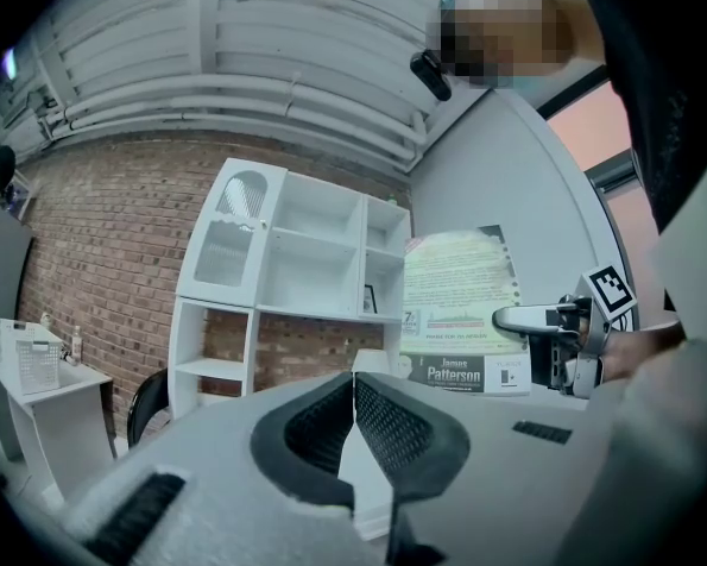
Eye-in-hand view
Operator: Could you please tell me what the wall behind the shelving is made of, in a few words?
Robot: Reddish-brown brick.
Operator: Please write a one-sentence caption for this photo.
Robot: A wrist-mounted camera looks past its gripper at a second gripper holding a printed item in a room with white shelving.
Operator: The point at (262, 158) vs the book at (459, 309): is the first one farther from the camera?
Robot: Yes.
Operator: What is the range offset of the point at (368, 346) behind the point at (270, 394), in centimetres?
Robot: Approx. 96.2cm.
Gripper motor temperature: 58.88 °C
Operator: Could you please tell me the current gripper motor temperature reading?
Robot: 58.88 °C
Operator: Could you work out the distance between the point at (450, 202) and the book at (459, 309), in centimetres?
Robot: Approx. 119.2cm.
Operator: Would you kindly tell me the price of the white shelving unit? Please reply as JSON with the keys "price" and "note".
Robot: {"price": null, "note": "I'm sorry, but the price can't be determined from the photo."}
